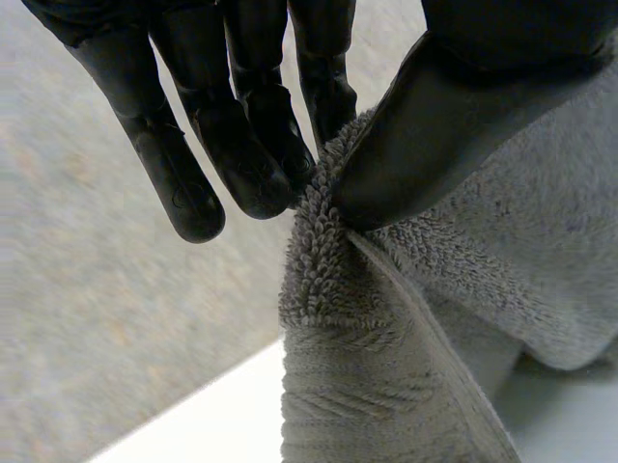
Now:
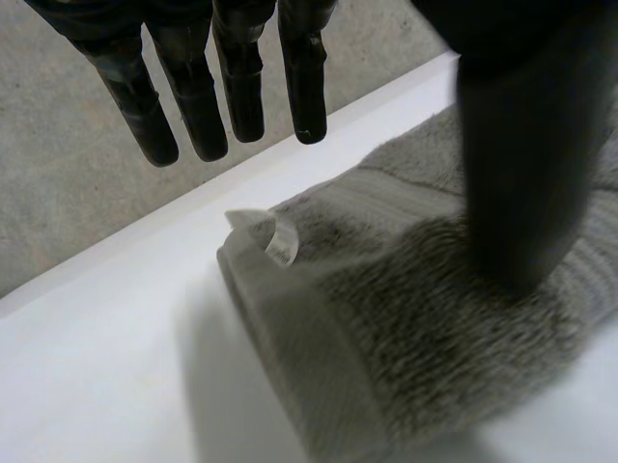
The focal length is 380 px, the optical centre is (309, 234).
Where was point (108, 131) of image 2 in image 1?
[127, 345]
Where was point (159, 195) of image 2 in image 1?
[167, 398]
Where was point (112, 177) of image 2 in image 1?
[126, 385]
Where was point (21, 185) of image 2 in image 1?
[42, 401]
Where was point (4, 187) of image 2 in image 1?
[26, 405]
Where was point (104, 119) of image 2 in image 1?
[125, 335]
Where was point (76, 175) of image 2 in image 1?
[94, 387]
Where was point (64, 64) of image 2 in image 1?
[97, 293]
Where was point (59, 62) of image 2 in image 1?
[93, 292]
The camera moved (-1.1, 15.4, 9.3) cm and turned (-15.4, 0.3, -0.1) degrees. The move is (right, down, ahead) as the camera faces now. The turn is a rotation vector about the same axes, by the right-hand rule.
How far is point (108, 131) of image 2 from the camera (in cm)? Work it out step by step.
Match in image 1: (127, 345)
Lens distortion: small
With the camera's turn undone = (127, 345) rotated by (15.4, -0.3, 0.1) degrees = (132, 240)
Parallax in y = 240 - 131 = 109 px
Pixels from centre = 240 - 234 = 6 px
Depth = (focal length · move down - pixels from centre · move ahead) / parallax = (380 · 15.4 - 6 · 9.3) / 109 = (5852 - 55.8) / 109 = 5796.2 / 109 = 53.2 cm
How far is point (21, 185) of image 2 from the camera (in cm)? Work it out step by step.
Match in image 1: (42, 401)
Lens distortion: small
With the camera's turn undone = (42, 401) rotated by (15.4, -0.3, 0.1) degrees = (59, 290)
Parallax in y = 290 - 185 = 105 px
Pixels from centre = 290 - 234 = 56 px
Depth = (focal length · move down - pixels from centre · move ahead) / parallax = (380 · 15.4 - 56 · 9.3) / 105 = (5852 - 520.8) / 105 = 5331.2 / 105 = 50.8 cm
